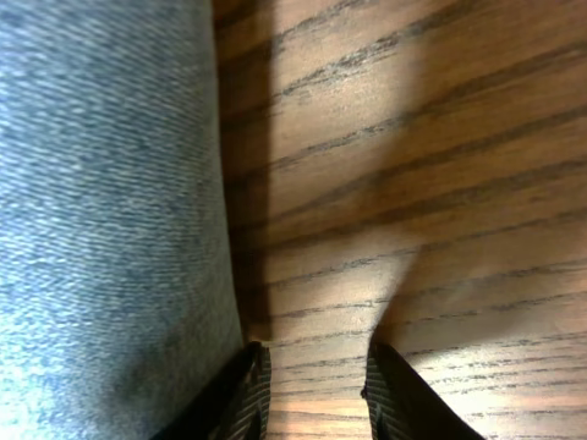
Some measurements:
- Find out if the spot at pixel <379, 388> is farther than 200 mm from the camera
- No
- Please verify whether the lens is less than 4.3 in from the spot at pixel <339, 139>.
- Yes
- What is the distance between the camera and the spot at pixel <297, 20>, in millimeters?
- 67 mm
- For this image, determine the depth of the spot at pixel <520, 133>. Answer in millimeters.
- 64 mm
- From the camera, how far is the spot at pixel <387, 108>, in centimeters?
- 6.9 cm
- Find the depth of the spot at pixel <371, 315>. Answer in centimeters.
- 9.0 cm
